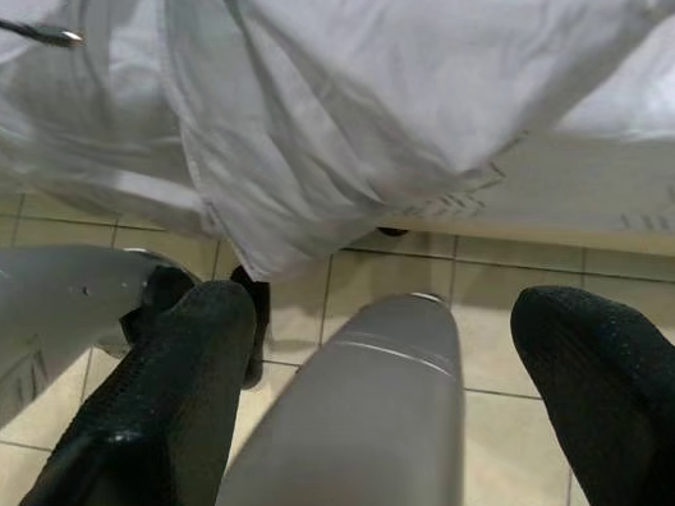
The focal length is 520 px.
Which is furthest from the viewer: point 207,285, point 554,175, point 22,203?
point 22,203

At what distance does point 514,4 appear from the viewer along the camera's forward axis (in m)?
0.281

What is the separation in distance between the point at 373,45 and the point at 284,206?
141mm

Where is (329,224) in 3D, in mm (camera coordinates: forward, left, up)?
(396, 6, 22)

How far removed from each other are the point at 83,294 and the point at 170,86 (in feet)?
0.525

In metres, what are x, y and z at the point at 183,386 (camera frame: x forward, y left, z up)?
(0.065, 0.019, -0.017)

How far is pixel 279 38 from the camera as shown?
0.302m

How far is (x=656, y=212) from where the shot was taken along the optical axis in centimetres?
46.2

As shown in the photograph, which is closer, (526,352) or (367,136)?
(526,352)

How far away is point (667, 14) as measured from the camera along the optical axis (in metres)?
0.319

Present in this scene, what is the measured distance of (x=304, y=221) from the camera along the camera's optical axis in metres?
0.396

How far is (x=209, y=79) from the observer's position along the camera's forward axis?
346mm

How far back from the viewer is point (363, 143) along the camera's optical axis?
0.323 meters

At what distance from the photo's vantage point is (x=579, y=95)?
330 mm

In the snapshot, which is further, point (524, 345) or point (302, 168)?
point (302, 168)

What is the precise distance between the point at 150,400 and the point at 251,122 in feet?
1.008

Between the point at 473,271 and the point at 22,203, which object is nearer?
the point at 473,271

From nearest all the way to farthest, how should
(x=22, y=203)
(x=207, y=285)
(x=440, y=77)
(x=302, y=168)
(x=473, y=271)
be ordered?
(x=207, y=285)
(x=440, y=77)
(x=302, y=168)
(x=473, y=271)
(x=22, y=203)

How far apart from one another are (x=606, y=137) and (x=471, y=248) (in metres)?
0.410

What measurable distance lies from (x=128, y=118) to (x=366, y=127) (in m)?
0.222

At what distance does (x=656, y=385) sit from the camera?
0.204ft

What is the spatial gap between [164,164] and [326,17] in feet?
0.786

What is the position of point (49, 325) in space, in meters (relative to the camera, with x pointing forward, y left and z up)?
(0.337, 0.186, -0.047)
